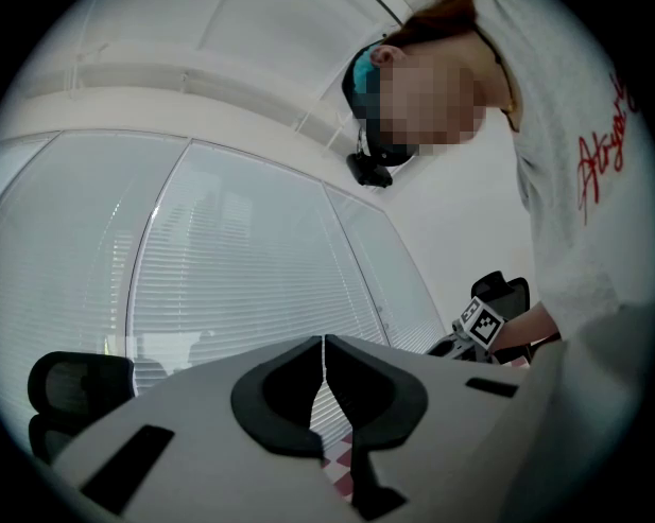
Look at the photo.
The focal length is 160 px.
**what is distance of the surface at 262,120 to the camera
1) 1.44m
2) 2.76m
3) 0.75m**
1

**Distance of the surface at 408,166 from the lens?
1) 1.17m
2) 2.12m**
2

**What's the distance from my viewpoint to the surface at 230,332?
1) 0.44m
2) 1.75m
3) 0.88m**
1

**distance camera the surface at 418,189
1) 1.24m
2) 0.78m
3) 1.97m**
3

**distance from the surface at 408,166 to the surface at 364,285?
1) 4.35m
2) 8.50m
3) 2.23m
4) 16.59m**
3

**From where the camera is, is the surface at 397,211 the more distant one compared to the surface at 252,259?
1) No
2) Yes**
2

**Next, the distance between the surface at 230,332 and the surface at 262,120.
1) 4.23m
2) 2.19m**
2

